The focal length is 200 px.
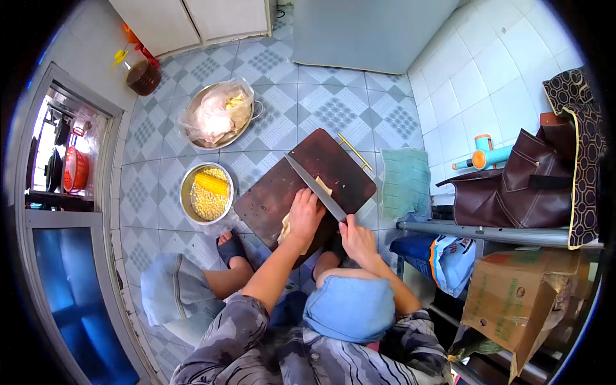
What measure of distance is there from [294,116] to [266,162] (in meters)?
0.212

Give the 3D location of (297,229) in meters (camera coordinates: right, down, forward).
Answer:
(-0.032, 0.074, 0.466)

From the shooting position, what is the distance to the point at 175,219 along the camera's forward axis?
0.662 m

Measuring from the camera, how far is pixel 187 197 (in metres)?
0.666

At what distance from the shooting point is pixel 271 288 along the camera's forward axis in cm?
35.9

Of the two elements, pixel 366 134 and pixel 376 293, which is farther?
pixel 366 134

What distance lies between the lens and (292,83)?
0.740m

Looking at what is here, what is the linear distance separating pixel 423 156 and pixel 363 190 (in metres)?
0.434

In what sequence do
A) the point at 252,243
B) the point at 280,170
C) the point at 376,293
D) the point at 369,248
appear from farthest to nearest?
the point at 252,243
the point at 280,170
the point at 369,248
the point at 376,293

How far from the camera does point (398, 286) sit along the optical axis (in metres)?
0.381

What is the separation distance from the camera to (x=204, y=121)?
0.634 metres

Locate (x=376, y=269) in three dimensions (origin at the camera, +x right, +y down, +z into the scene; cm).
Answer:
(15.2, 16.8, 42.7)

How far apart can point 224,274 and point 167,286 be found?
267 mm

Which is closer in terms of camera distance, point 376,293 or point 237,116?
point 376,293

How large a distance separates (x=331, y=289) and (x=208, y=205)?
58.8cm

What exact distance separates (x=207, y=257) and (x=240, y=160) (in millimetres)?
400

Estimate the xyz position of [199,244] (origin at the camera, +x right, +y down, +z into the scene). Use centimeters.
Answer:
(-44.0, 18.1, 67.3)

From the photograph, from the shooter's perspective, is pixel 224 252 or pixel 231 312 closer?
pixel 231 312

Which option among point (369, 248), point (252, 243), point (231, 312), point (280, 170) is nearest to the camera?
point (231, 312)

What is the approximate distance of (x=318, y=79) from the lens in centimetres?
74.8

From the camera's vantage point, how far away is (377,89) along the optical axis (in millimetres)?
771

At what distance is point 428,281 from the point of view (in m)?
0.673

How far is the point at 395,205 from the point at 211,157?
2.489ft
